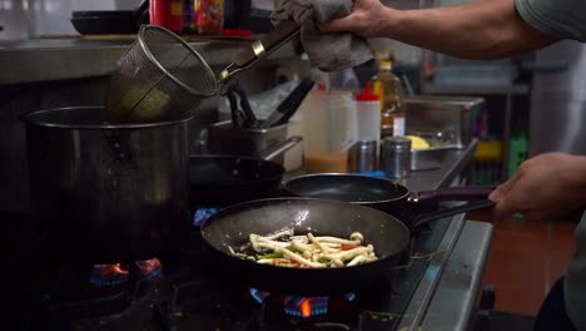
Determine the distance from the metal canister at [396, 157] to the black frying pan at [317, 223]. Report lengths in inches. approx. 20.2 in
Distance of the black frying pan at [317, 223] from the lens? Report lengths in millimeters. approx. 1556 mm
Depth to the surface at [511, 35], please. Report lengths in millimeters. approx. 1628 mm
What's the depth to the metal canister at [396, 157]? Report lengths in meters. approx. 2.023 m
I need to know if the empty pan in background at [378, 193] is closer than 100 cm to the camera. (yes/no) no
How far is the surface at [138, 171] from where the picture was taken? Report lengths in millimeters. approx. 1341 mm
